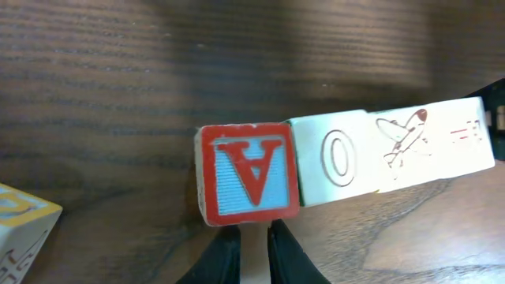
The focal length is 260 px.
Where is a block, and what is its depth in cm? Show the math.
Position in the image: (245, 152)
Endpoints: (242, 124), (250, 221)
Apparent span = √((250 - 242)² + (221 - 124)²) = 97 px
Actual span ≈ 2.9 cm
Depth = focal length · actual span / apparent span = 260 · 2.9 / 97 = 7.8 cm
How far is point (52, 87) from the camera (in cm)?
9.1
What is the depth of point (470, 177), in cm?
14.3
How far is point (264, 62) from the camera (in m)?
0.114
